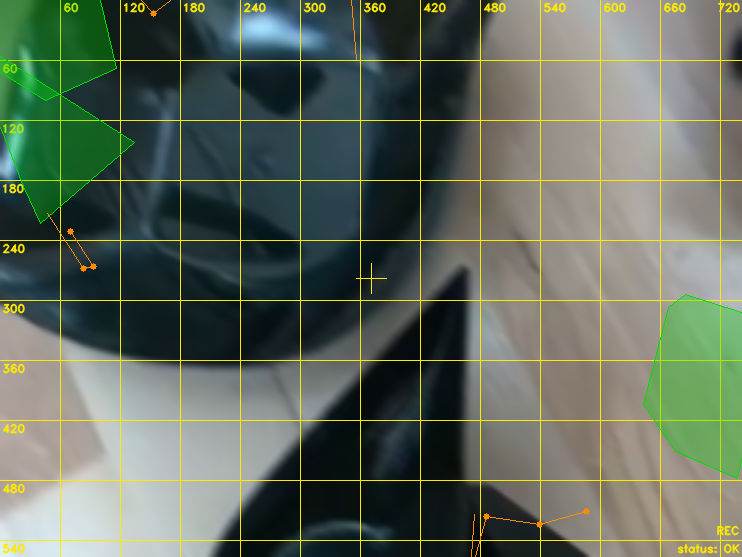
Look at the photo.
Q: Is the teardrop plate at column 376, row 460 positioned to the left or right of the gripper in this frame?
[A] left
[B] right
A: A
